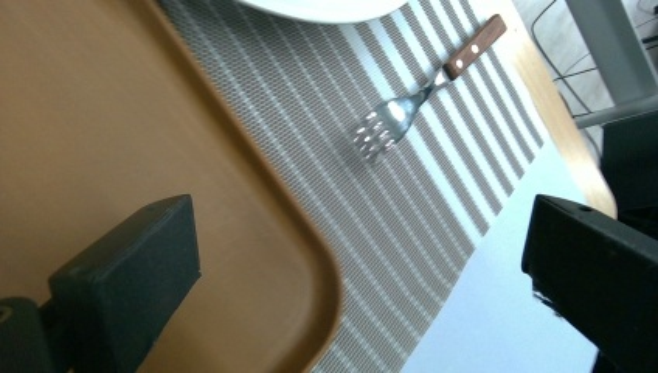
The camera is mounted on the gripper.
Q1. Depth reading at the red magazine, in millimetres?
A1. Red magazine not visible.

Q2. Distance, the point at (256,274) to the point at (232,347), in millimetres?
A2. 29

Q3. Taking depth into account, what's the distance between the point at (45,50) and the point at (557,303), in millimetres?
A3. 175

